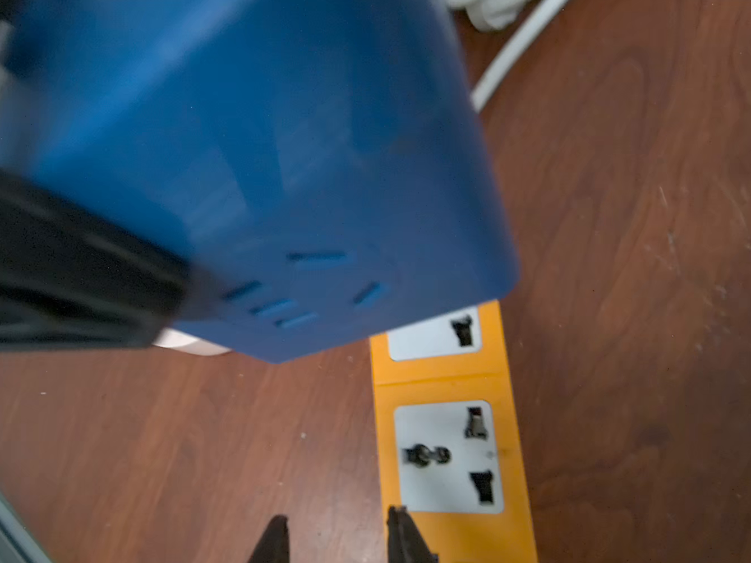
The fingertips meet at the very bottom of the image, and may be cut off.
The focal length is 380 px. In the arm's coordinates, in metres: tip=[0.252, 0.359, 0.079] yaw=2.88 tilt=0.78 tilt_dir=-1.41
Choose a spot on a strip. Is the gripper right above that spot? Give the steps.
Strip: at (454, 457)
Going straight down, the gripper lands at: (389, 508)
Error right in the image ≈ 0.023 m
Error up in the image ≈ 0.016 m
Image right, in the arm's axes = (cos(yaw), sin(yaw)) = (cos(2.88), sin(2.88)) = (-0.966, 0.259)
Image up, in the arm's axes = (-sin(yaw), cos(yaw)) = (-0.259, -0.966)
Move = error right × image right + error up × image up = 0.023 × (-0.966, 0.259) + 0.016 × (-0.259, -0.966) = (-0.026, -0.009) m
Goal = tip + move = (0.252, 0.359) + (-0.026, -0.009) = (0.226, 0.350) m
Distance to move = √((-0.026)² + (-0.009)²) = 0.028 m
Lined up (within 0.02 m)? 0.028 ≥ 0.02, so no
